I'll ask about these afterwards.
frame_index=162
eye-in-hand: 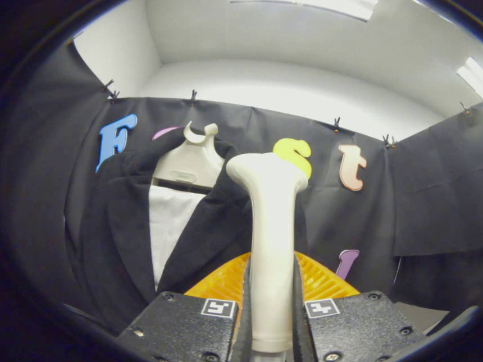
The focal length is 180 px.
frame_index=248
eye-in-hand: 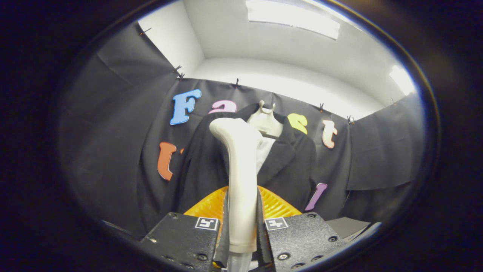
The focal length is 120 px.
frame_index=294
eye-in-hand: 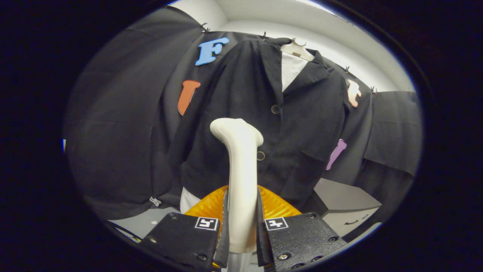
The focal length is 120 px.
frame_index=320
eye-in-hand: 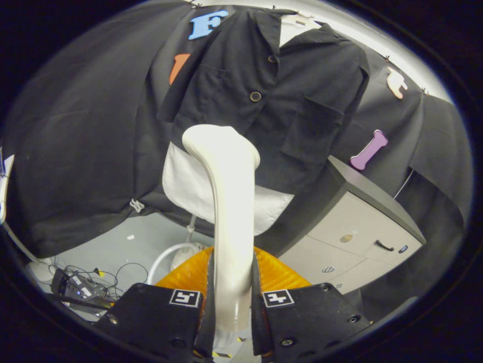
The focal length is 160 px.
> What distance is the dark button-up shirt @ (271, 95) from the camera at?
280 mm.
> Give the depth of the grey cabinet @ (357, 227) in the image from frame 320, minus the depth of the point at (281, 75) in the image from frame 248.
-1166 mm.
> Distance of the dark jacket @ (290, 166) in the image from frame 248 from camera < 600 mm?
Yes.
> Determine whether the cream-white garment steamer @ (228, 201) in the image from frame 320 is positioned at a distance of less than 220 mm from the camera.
Yes.
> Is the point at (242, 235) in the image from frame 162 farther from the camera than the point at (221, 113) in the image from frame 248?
No.
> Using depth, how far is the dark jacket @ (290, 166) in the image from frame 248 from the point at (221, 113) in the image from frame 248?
284 mm.
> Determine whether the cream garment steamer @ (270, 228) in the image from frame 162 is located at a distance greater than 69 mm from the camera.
Yes.
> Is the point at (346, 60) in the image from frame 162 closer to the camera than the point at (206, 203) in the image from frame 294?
No.
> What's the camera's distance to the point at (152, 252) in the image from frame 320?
1087 mm.
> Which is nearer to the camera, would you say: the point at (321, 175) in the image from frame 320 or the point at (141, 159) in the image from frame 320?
The point at (321, 175) in the image from frame 320.
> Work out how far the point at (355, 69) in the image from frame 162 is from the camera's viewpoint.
1272 mm.
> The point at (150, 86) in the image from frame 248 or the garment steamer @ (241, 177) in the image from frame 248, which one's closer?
The garment steamer @ (241, 177) in the image from frame 248.
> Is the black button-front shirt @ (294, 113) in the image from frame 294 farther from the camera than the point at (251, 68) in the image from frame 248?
No.
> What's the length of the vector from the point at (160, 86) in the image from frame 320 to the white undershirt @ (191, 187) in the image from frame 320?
775 mm.
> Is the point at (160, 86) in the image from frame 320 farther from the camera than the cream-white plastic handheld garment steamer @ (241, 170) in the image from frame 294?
Yes.
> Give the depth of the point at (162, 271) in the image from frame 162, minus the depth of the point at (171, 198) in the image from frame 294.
-836 mm.
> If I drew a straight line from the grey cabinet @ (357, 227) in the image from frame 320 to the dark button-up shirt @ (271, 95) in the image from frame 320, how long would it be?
359 mm.
